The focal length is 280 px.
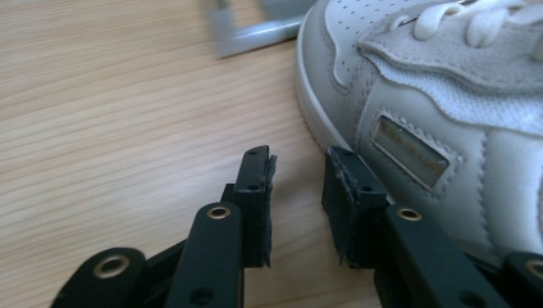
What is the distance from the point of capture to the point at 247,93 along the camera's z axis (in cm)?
13.8

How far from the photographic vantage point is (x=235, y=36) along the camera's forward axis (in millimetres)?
141

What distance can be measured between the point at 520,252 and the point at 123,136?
14.4 centimetres

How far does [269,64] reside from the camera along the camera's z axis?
0.478ft

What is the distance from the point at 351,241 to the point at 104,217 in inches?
3.83

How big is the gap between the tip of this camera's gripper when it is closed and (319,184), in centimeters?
1.2

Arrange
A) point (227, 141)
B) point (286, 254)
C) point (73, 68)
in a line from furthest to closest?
1. point (73, 68)
2. point (227, 141)
3. point (286, 254)

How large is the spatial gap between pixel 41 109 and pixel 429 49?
0.169 meters

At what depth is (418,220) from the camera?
65 millimetres

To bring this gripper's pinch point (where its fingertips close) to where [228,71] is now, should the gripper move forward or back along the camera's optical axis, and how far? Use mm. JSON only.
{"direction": "forward", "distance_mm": 31}

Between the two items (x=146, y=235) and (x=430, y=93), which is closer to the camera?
(x=430, y=93)

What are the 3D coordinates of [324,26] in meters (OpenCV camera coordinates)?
(0.020, -0.047, 0.102)

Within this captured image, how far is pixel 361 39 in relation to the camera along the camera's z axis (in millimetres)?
91

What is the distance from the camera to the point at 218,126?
130 millimetres

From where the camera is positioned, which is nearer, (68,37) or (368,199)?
(368,199)

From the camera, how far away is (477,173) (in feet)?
0.210

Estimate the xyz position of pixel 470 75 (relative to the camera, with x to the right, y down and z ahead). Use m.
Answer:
(0.047, -0.019, 0.066)

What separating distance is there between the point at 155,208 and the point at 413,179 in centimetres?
9.5

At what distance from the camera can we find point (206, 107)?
0.135 m

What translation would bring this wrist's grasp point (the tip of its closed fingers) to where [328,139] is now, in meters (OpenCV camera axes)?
(0.011, -0.013, -0.012)

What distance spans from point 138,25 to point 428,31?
155 millimetres

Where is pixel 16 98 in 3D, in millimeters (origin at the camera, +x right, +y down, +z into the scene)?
(-130, -28, 140)

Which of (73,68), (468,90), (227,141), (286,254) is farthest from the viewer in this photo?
(73,68)

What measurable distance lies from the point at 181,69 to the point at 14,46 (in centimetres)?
9.9

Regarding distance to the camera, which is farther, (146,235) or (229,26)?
(229,26)

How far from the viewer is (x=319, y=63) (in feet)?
0.334

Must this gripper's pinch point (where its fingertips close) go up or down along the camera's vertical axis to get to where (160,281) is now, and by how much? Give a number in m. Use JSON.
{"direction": "down", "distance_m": 0.022}
